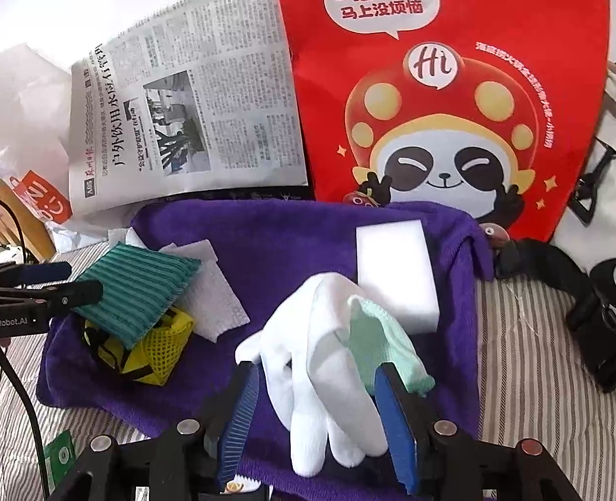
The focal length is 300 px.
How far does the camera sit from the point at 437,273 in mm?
206

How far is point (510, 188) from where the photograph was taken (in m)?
0.195

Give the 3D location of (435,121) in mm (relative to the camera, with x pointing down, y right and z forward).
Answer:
(-94, 88, 187)

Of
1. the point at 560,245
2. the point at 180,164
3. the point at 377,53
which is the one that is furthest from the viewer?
the point at 180,164

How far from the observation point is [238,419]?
0.079m

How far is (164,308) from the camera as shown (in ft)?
0.664

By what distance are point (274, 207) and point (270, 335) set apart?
129 millimetres

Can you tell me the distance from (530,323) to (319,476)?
0.631ft

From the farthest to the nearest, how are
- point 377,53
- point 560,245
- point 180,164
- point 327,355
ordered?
point 180,164, point 560,245, point 377,53, point 327,355

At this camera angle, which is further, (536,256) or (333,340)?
(536,256)

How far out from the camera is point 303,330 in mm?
164

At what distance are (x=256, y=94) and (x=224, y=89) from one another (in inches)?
1.20

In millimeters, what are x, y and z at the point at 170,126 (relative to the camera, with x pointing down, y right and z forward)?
(-125, -134, 259)

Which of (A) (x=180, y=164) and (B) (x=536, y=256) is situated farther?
(A) (x=180, y=164)

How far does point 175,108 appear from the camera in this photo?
0.245 metres

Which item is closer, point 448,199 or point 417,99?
point 417,99

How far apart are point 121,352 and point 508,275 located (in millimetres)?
321

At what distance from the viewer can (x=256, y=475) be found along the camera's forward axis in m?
0.118

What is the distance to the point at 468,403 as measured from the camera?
12.7 cm

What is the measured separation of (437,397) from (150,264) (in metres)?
0.241

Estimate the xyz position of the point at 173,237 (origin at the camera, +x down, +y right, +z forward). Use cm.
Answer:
(-1.7, -14.1, 29.6)

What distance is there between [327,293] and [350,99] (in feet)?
0.481

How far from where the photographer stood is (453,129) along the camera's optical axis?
18.5cm
